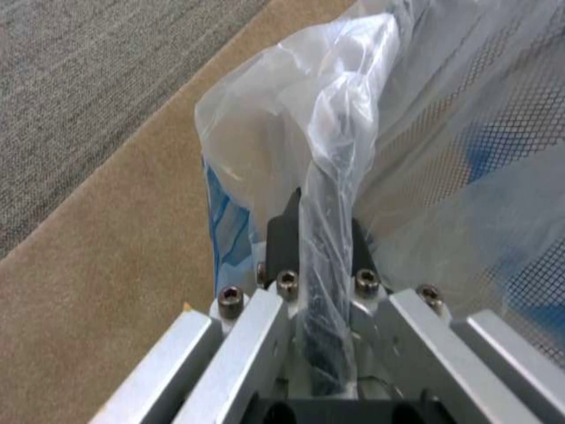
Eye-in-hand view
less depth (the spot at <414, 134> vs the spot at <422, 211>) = spot at <414, 134>
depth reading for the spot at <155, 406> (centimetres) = 6
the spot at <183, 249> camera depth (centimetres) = 42
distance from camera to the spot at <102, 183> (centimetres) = 41
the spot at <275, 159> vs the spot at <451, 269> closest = spot at <275, 159>
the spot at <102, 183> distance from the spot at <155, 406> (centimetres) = 43
